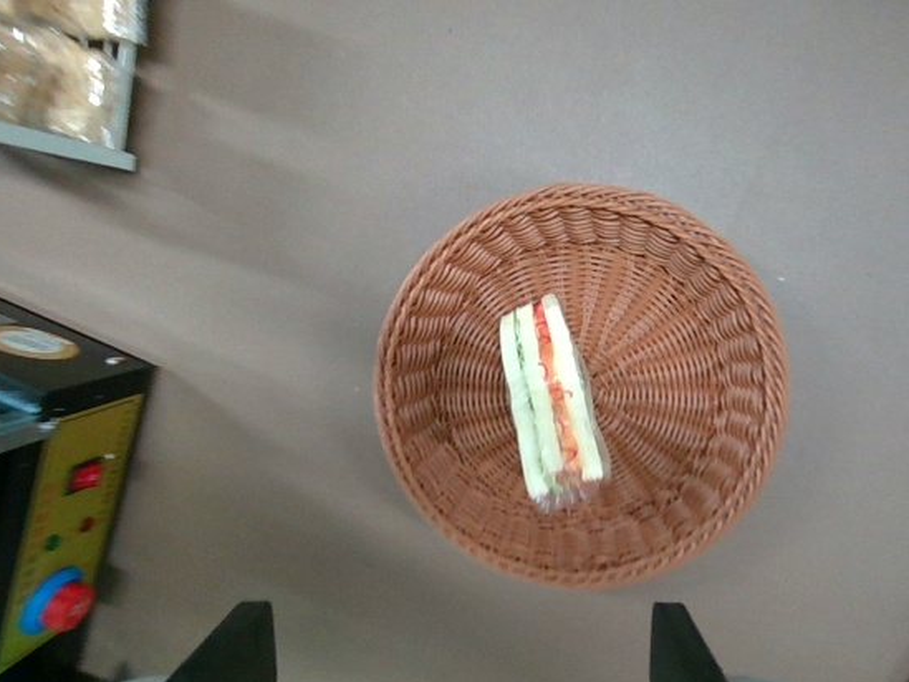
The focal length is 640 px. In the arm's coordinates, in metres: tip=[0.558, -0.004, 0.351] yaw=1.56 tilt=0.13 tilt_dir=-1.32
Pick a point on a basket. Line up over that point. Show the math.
Basket: pixel (671, 318)
Going straight down, the gripper lands at: (543, 408)
Error right in the image ≈ 0.088 m
Error up in the image ≈ 0.051 m
Image right, in the arm's axes = (cos(yaw), sin(yaw)) = (cos(1.56), sin(1.56)) = (0.011, 1.000)
Image up, in the arm's axes = (-sin(yaw), cos(yaw)) = (-1.000, 0.011)
Move = error right · image right + error up · image up = 0.088 · (0.011, 1.000) + 0.051 · (-1.000, 0.011) = (-0.050, 0.089) m
New position = tip + move = (0.558, -0.004) + (-0.050, 0.089) = (0.508, 0.085) m
Distance to move = √((-0.050)² + 0.089²) = 0.102 m
Lined up already (within 0.02 m)? 0.102 ≥ 0.02, so no
